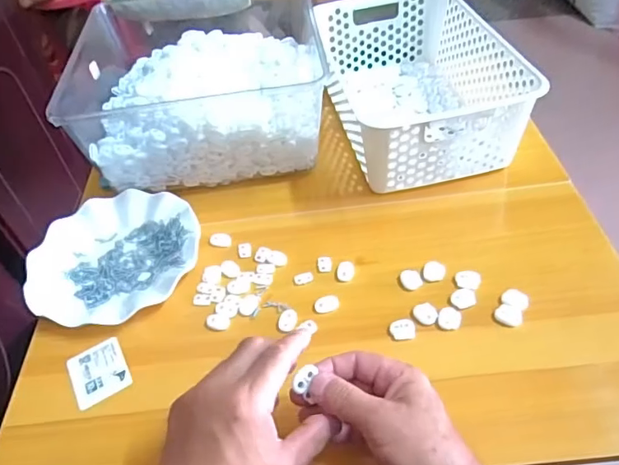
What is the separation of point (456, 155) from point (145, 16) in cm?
83.2

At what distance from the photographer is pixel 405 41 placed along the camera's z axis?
757 mm

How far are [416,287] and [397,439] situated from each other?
0.20m

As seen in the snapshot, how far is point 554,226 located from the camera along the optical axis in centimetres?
53.1

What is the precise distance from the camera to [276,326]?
486 mm

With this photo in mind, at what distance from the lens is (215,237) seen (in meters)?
0.56

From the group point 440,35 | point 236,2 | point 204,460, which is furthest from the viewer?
point 236,2

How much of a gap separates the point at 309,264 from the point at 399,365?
0.19 m

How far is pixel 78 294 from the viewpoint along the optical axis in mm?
525

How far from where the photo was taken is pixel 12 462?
0.42 metres

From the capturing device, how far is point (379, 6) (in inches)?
28.27

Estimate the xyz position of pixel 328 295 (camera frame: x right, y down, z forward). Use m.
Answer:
(0.019, 0.062, 0.498)

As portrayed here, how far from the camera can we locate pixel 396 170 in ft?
1.84

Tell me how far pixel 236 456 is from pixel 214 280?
0.25 m

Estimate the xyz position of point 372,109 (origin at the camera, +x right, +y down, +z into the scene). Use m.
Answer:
(0.089, -0.174, 0.707)

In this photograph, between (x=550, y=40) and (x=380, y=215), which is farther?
(x=550, y=40)

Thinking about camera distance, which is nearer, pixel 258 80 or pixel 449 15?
pixel 258 80

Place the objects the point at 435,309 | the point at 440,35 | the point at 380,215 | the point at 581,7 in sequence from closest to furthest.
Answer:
1. the point at 435,309
2. the point at 380,215
3. the point at 440,35
4. the point at 581,7

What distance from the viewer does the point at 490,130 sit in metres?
0.54

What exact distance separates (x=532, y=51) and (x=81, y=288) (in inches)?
81.24

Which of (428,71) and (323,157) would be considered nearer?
(323,157)

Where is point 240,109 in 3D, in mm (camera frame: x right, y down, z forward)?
(-79, -140, 569)

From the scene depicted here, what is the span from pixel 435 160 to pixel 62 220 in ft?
1.43
